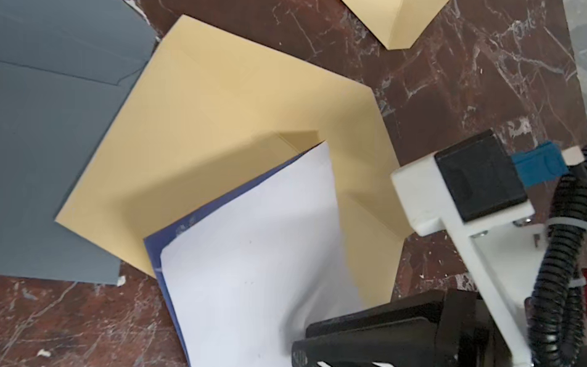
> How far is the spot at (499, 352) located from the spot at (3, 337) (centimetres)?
The direct distance between the spot at (499, 352) and the spot at (3, 337) works out to 20.3 cm.
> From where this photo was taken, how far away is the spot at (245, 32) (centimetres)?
In this image, the depth of the spot at (245, 32) is roughly 26.3 cm.
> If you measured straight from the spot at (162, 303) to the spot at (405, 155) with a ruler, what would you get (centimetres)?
Measured point to point, the spot at (162, 303) and the spot at (405, 155) are 22.5 cm apart.
